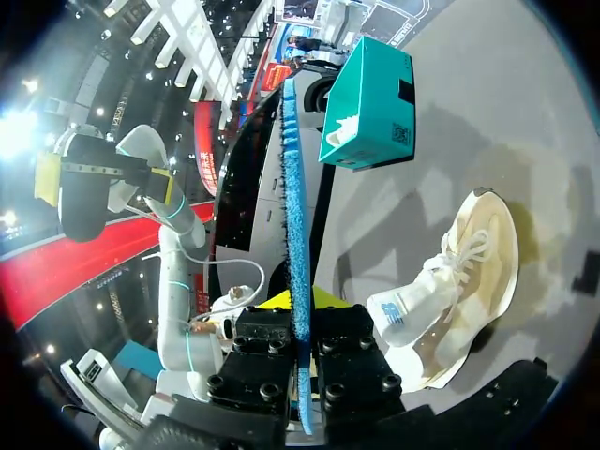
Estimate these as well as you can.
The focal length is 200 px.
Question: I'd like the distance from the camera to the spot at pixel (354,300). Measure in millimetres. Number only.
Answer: 540

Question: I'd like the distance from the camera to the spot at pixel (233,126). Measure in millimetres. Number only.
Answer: 5081

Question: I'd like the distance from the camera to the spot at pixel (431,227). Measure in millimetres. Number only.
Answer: 297

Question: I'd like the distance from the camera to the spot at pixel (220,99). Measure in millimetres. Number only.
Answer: 5139

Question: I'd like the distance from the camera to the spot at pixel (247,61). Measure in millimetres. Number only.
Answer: 4952

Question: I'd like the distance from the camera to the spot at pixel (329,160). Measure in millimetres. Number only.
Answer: 632

